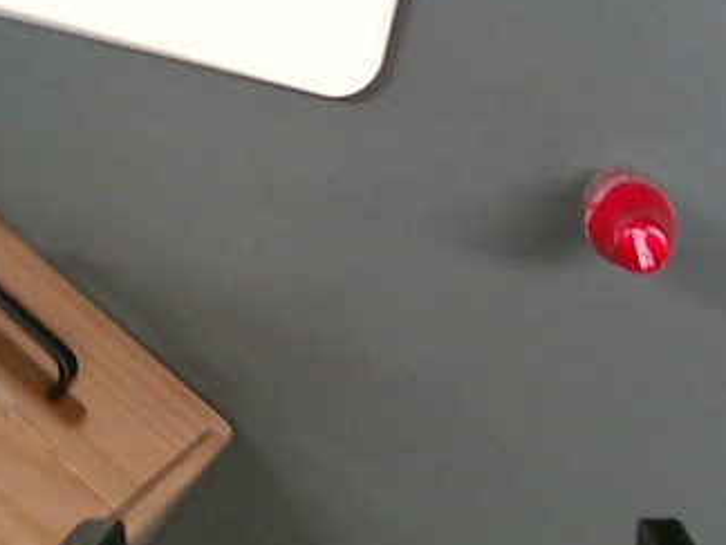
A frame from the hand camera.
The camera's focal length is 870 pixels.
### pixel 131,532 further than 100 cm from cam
Nope.

